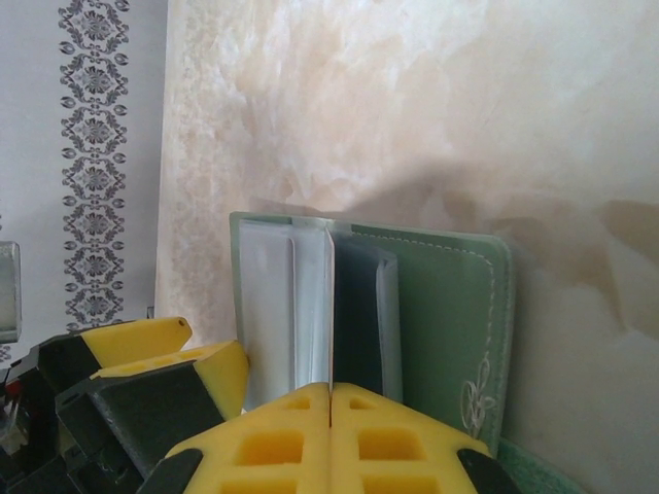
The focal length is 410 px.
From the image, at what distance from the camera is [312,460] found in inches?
2.41

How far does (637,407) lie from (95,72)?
580 millimetres

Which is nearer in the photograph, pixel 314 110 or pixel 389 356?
pixel 389 356

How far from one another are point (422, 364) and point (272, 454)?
4.5 cm

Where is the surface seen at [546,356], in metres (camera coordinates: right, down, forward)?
(0.041, 0.020, 0.076)

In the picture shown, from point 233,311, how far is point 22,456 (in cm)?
11.7

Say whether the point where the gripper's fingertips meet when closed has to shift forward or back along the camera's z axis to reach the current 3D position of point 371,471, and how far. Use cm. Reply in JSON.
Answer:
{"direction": "back", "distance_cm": 3.5}

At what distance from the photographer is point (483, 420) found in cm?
8.5

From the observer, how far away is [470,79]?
91 millimetres

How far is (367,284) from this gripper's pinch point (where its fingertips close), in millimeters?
33

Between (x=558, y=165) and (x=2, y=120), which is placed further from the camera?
(x=2, y=120)

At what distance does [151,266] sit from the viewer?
0.58 meters

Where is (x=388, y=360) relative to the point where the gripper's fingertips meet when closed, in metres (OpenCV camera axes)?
(0.015, -0.007, 0.013)

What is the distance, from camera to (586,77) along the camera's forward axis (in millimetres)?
70

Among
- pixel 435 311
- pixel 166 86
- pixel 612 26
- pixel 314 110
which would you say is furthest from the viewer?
pixel 166 86

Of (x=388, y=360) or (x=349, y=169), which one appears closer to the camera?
(x=388, y=360)

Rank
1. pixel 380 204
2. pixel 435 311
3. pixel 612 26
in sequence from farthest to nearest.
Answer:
pixel 380 204
pixel 435 311
pixel 612 26

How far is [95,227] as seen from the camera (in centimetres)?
53.0

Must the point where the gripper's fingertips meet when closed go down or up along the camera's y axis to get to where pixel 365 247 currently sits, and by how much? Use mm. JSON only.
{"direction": "up", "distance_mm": 36}

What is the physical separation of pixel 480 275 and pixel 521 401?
0.087 ft

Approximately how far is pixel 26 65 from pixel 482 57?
542mm

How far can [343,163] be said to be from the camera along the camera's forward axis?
0.450 feet

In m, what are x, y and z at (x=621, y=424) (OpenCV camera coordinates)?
(0.048, 0.028, 0.065)

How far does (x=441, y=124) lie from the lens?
0.324ft

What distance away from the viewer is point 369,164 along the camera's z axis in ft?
0.41

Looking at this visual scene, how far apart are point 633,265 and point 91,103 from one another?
570 millimetres

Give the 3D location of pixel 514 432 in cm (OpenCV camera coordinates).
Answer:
(3.8, 3.7, 8.2)
